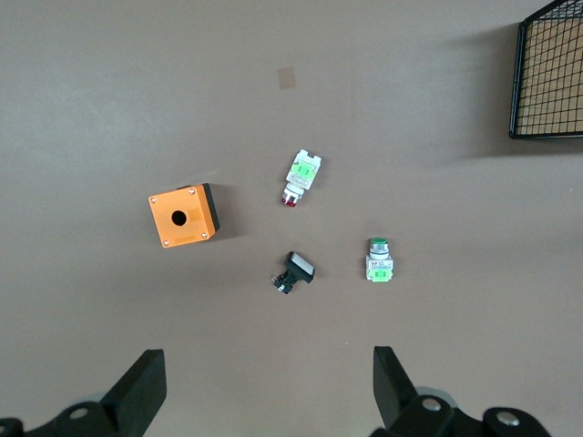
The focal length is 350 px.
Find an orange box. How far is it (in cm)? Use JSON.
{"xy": [183, 211], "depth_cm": 49.1}
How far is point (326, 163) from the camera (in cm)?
53.3
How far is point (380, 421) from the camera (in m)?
0.625
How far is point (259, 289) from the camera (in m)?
0.580
